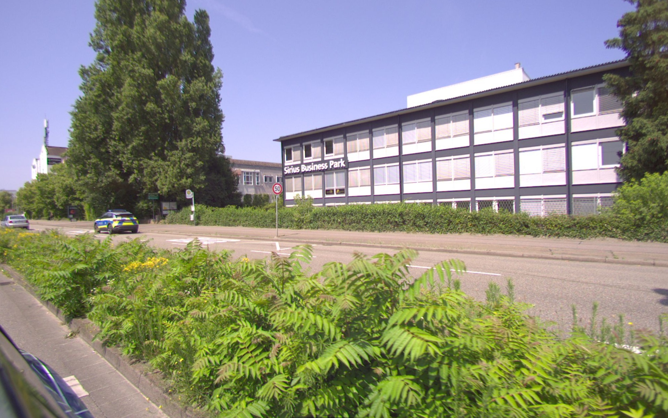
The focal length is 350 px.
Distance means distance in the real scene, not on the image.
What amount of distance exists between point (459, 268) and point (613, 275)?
10.1ft

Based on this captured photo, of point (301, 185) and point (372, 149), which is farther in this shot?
point (301, 185)

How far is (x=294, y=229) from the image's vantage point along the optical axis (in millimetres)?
22885

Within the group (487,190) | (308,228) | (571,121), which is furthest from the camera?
(487,190)

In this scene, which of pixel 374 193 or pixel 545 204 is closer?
pixel 545 204

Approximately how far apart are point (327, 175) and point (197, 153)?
14062 mm

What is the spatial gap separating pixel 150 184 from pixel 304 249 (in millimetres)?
27233

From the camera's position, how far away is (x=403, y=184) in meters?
32.4

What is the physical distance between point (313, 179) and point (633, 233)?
30.6 m

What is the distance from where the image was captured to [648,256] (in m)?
9.33

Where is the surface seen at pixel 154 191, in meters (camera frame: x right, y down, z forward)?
(-19.60, -1.82, 39.15)

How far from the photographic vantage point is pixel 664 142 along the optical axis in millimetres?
14726

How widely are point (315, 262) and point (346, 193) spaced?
26711 millimetres

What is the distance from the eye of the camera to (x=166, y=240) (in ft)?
66.4

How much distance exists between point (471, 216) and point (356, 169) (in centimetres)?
2054

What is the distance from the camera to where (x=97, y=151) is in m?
38.0

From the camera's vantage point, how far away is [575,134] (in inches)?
937

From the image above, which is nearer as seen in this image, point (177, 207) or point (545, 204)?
point (545, 204)

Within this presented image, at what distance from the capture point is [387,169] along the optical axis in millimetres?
33636

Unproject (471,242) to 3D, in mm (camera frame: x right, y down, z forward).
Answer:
(5546, 1313, 13482)

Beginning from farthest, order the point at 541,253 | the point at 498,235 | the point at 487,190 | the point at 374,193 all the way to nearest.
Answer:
the point at 374,193, the point at 487,190, the point at 498,235, the point at 541,253

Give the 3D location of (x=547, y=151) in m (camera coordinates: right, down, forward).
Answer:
(15.72, -3.94, 24.95)

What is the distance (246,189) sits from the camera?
71088mm
